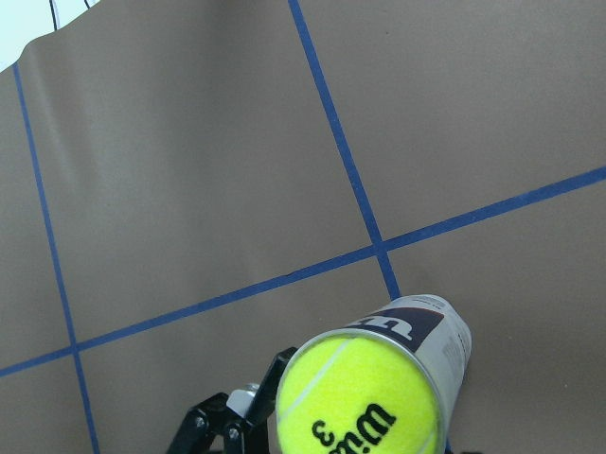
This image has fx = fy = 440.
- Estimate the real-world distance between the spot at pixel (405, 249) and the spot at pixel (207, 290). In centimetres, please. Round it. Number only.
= 21
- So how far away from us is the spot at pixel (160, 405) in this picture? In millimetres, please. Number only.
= 488
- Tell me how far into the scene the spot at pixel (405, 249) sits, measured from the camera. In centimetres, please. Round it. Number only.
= 39
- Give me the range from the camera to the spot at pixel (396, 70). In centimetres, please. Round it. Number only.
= 40
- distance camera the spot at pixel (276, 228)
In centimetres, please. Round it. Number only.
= 44
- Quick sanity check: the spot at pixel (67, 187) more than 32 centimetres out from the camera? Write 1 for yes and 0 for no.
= 1
